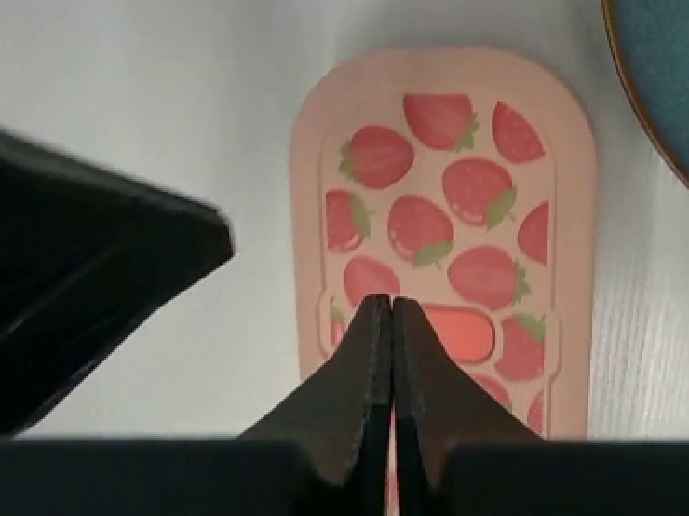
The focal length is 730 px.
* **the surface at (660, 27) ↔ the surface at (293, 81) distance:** 14.2cm
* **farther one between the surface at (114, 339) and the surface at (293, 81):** the surface at (293, 81)
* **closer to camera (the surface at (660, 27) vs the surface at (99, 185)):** the surface at (99, 185)
